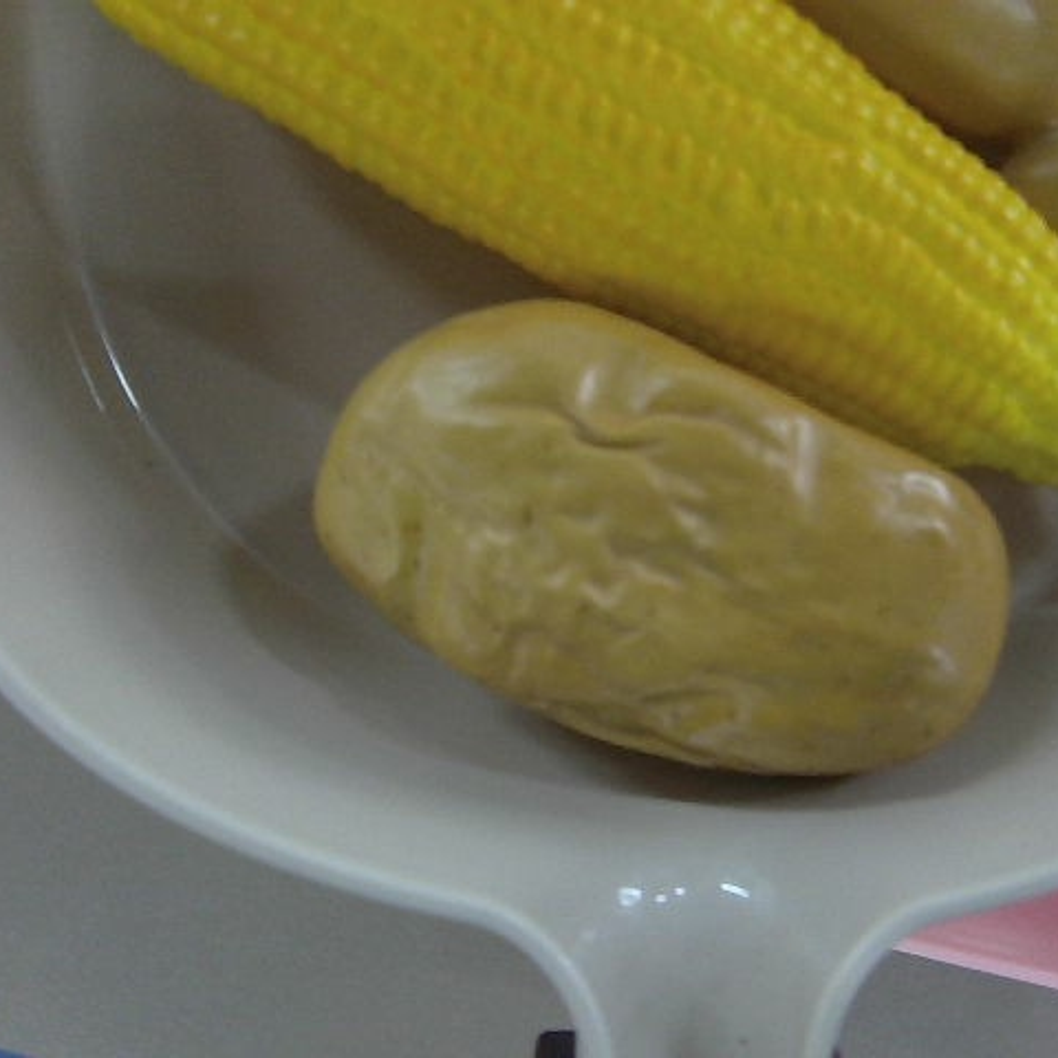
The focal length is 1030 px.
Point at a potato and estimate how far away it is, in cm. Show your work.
Location: (691, 567)
Endpoints: (350, 401), (975, 705)
Apparent span = √((975 − 350)² + (705 − 401)²) = 695 px
Real span ≈ 9.4 cm
Distance = focal length × real span ÷ apparent span = 1030 × 9.4 ÷ 695 = 13.9 cm
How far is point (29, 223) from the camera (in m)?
0.16
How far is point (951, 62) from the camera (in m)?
0.15
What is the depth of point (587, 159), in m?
0.14
